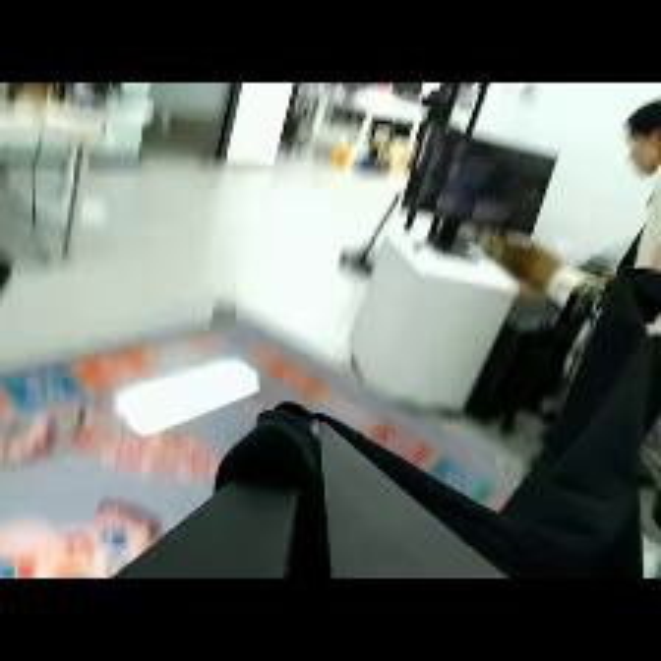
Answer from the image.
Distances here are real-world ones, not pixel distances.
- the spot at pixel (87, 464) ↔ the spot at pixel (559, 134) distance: 4.13 m
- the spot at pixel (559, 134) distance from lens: 4.40 m
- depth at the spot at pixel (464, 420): 3.04 m
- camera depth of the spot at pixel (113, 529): 0.92 m
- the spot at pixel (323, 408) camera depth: 1.39 m
